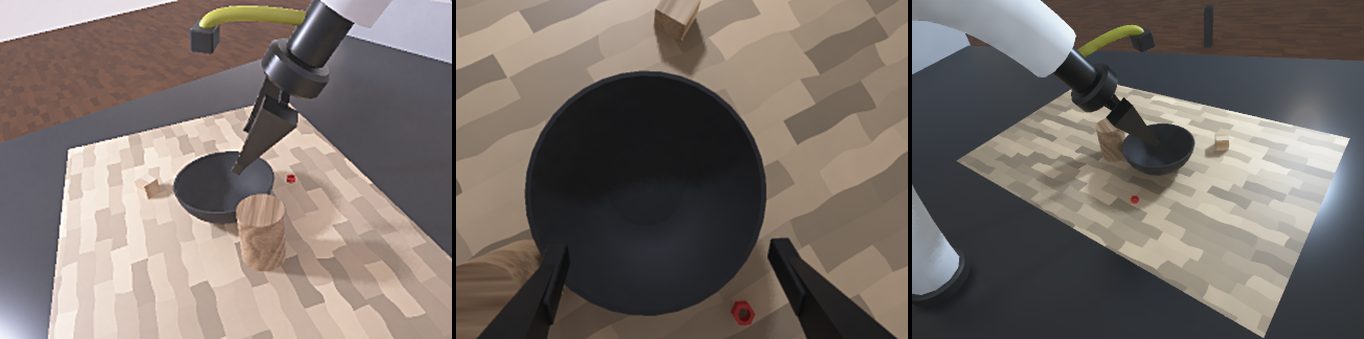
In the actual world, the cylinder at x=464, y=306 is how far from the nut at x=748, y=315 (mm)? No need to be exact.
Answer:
169 millimeters
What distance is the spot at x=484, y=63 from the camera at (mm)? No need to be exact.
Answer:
212 millimeters
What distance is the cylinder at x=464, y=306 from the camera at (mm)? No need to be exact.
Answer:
137 millimeters
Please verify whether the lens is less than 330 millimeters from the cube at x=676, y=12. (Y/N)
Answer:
Y
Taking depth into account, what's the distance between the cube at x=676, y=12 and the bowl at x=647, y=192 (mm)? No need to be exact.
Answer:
129 millimeters
